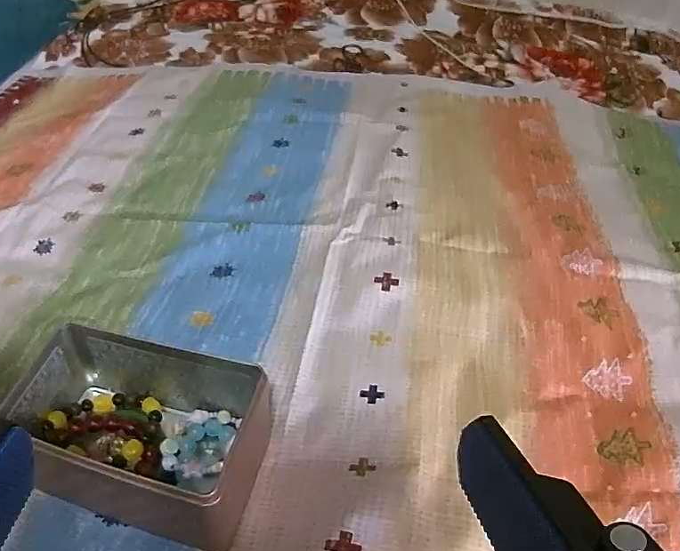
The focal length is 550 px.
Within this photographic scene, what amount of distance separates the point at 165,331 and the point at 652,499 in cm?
38.1

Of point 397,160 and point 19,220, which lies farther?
point 397,160

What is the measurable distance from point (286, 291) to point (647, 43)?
93.1 cm

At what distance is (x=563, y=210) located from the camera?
0.56 m

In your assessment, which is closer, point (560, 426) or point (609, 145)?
point (560, 426)

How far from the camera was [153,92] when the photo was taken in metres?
0.76

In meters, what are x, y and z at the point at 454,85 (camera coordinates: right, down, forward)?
(0.183, -0.291, 0.803)

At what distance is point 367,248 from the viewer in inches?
19.17

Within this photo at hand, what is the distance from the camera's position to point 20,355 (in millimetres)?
368

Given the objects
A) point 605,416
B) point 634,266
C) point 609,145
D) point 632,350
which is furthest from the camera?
point 609,145

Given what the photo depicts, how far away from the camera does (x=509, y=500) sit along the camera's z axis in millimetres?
96

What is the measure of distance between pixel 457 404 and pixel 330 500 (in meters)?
0.12

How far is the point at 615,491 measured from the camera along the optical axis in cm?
31.0

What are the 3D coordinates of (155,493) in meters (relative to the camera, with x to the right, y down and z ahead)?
(-0.088, 0.109, 0.244)

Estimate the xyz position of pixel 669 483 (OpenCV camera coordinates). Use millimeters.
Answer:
(234, 139, 309)

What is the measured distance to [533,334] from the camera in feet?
1.37

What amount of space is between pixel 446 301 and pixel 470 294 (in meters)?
0.02

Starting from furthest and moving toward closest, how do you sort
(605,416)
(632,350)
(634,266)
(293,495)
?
(634,266) → (632,350) → (605,416) → (293,495)

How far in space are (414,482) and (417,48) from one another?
29.93 inches

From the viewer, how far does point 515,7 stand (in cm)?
93.3

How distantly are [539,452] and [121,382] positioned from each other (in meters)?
0.29

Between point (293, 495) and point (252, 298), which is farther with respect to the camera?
point (252, 298)

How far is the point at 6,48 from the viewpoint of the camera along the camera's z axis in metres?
0.82
